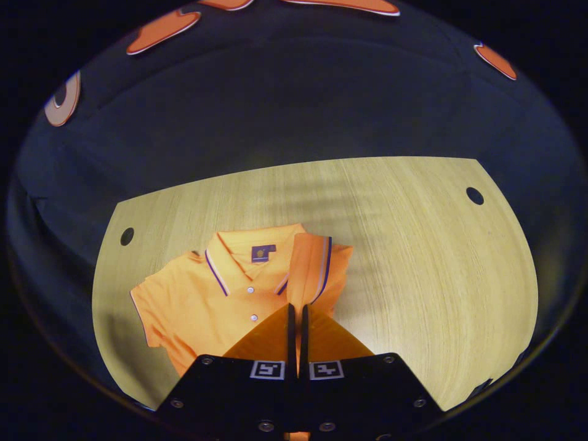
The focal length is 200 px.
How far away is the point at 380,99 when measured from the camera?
23.3 cm

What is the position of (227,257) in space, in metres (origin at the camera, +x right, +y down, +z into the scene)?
(-0.104, 0.065, 0.292)

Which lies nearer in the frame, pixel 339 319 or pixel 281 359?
pixel 281 359

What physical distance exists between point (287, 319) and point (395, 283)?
0.201 meters

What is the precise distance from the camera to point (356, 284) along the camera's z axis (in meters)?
0.257

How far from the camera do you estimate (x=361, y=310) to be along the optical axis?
0.233m

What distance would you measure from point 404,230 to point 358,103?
0.246 meters

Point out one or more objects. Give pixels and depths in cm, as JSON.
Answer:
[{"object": "orange polo shirt", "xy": [207, 294], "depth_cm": 26.0}, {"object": "wooden table", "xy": [429, 257], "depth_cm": 26.0}]

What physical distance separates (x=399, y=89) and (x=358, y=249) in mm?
297

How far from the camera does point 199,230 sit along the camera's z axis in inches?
13.50

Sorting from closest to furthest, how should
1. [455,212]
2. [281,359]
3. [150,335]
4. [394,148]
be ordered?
1. [281,359]
2. [150,335]
3. [455,212]
4. [394,148]

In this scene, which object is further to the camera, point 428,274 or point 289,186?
point 289,186

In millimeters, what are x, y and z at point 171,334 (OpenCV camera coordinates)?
(-205, 212, 229)

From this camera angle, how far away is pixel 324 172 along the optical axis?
38.5cm

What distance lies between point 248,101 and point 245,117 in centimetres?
3.6

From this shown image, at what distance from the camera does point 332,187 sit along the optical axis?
36.1 cm

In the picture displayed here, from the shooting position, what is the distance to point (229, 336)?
218 millimetres

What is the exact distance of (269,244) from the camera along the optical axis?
30.4cm
